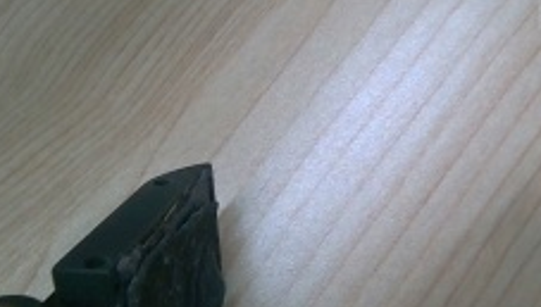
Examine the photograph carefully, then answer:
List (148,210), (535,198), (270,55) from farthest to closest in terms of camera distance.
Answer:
(270,55) → (535,198) → (148,210)

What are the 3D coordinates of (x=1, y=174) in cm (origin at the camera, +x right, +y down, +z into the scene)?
(-5.6, 0.5, 12.1)

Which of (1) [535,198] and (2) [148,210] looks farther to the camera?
(1) [535,198]

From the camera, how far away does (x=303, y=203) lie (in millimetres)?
109

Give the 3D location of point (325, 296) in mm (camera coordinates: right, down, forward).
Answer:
(11, 28, 101)

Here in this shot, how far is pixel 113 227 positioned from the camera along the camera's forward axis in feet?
0.237

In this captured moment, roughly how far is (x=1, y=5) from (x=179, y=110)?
0.052m

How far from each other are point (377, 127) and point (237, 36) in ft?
0.130

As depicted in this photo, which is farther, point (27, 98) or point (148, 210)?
point (27, 98)

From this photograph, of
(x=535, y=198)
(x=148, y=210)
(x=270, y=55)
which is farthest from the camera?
(x=270, y=55)

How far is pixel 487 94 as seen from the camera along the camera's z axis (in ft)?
0.368

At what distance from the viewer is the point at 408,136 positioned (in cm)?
11.1

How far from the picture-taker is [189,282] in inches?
3.17

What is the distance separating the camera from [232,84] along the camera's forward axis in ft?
0.398

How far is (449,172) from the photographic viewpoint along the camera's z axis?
0.351 feet

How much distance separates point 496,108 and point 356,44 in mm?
36

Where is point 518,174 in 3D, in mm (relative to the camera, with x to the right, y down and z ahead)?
(53, 4, 104)

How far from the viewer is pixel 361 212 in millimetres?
106

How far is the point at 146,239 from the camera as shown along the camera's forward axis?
7.0 cm

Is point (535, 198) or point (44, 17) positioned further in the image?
point (44, 17)

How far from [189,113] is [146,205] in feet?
0.148

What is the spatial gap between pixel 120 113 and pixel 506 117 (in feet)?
0.282

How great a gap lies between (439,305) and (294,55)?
0.064 m
